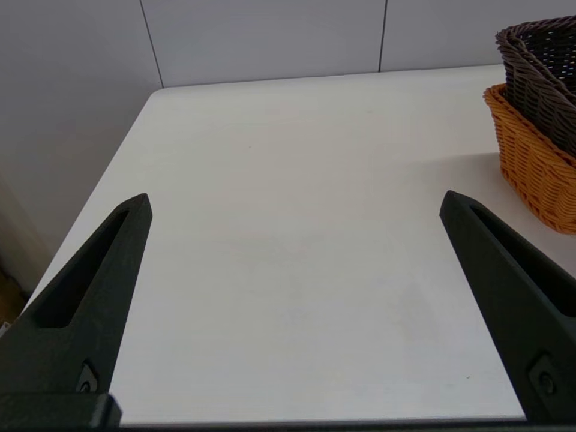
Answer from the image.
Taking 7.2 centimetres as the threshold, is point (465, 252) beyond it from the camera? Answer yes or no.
Yes
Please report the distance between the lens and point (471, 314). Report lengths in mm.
322 millimetres
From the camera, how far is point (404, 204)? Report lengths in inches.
17 inches
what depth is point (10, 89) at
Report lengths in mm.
657 millimetres
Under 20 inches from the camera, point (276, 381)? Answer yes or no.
Yes
